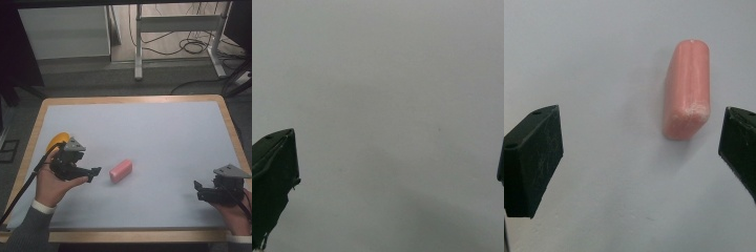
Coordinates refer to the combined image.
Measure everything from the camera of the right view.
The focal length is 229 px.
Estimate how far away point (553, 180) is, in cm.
20.0
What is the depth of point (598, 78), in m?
0.241
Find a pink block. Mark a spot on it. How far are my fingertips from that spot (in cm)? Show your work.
Where the fingertips would meet: pixel (637, 116), depth ≈ 10.8 cm
Pink block: pixel (687, 89), depth ≈ 17.5 cm
Ahead = object depth − fingertip depth = 17.5 − 10.8 = 6.7 cm
Right of the fingertips ≈ 4.2 cm
Down from the fingertips ≈ -2.3 cm
Distance = √(ahead² + right² + down²) = √(6.7² + 4.2² + (-2.3)²) = 8.2 cm
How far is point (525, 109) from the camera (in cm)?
22.4
